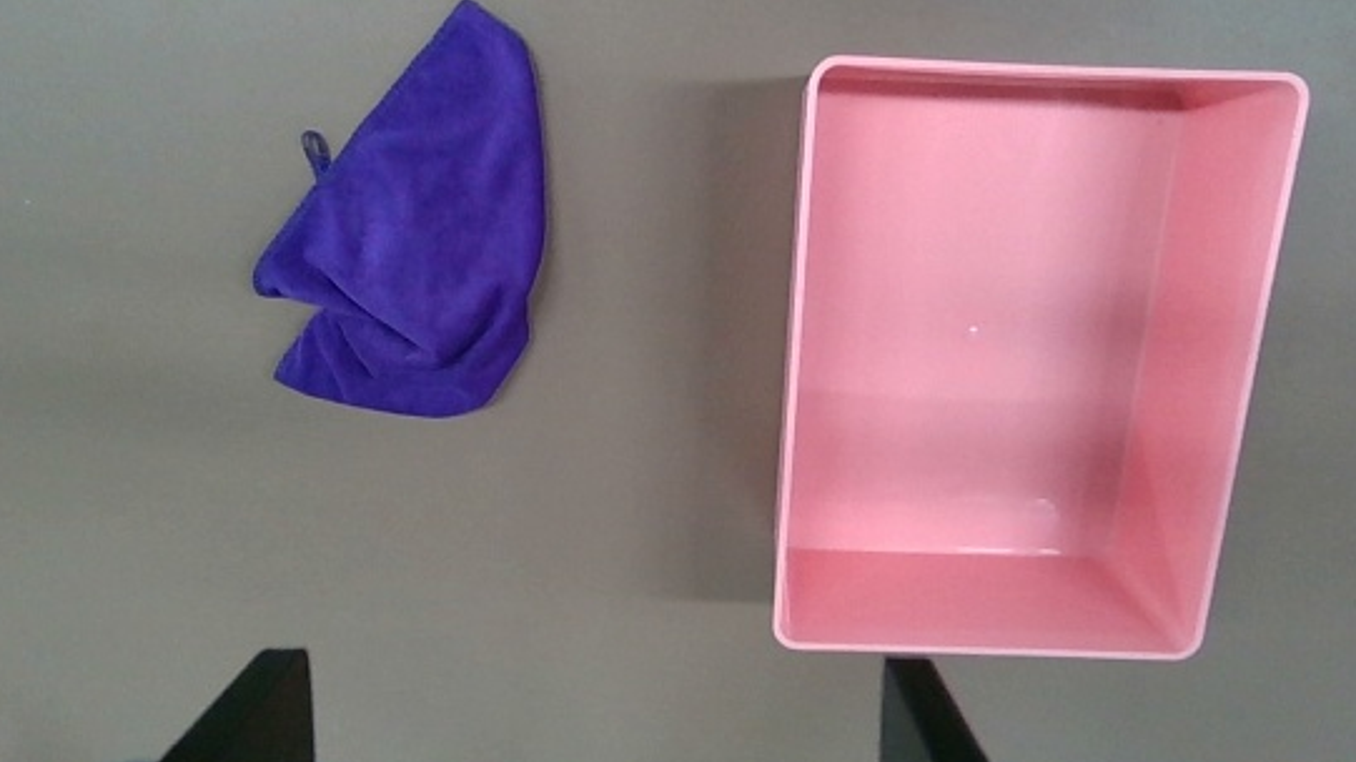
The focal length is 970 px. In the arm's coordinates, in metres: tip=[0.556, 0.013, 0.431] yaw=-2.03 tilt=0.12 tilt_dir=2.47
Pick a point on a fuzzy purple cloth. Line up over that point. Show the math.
Fuzzy purple cloth: at (409, 241)
Spot straight below the gripper: (662, 254)
Offset right in the picture ≈ -0.148 m
Offset up in the picture ≈ 0.012 m
Picture right, in the arm's axes = (cos(yaw), sin(yaw)) = (cos(-2.03), sin(-2.03)) = (-0.443, -0.896)
Picture up, in the arm's axes = (-sin(yaw), cos(yaw)) = (0.896, -0.443)
Move = offset right * picture right + offset up * picture up = -0.148 * (-0.443, -0.896) + 0.012 * (0.896, -0.443) = (0.076, 0.127) m
New position = tip + move = (0.556, 0.013) + (0.076, 0.127) = (0.632, 0.140) m
Length of the move = sqrt(0.076^2 + 0.127^2) = 0.148 m
Lined up already (within 0.02 m)? 0.148 >= 0.02, so no
